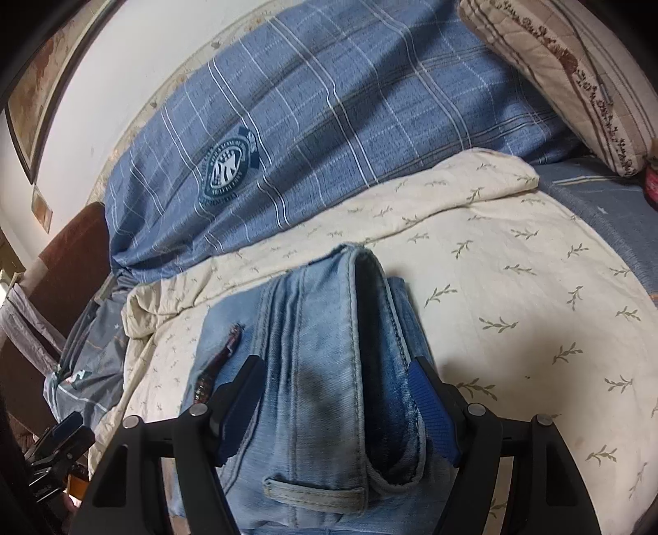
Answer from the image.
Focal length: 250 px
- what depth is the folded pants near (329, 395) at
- ~0.126 meters
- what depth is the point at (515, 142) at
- ~0.262 meters
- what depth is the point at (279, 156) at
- ~0.356 meters
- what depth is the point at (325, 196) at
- ~0.365 meters
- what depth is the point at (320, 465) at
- ~0.104 meters
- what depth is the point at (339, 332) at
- ~0.142 meters
